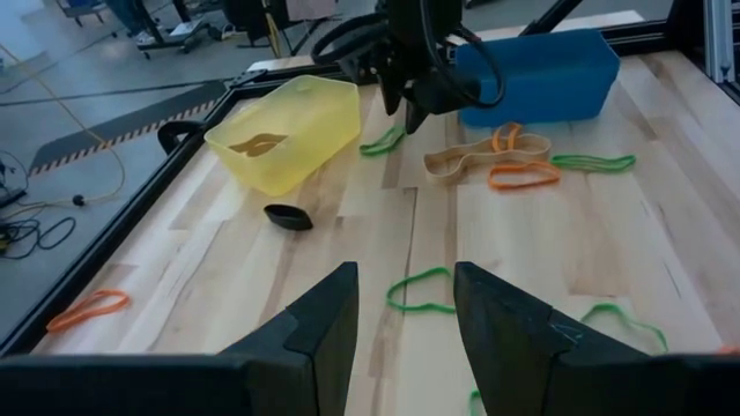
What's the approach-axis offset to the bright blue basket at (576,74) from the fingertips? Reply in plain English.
The approach depth from the fingertips to the bright blue basket at (576,74) is about 36.3 centimetres.
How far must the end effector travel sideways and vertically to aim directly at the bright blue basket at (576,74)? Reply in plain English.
Depth aside, aligning with the bright blue basket at (576,74) needs a move of 22.4 centimetres right and 5.8 centimetres up.
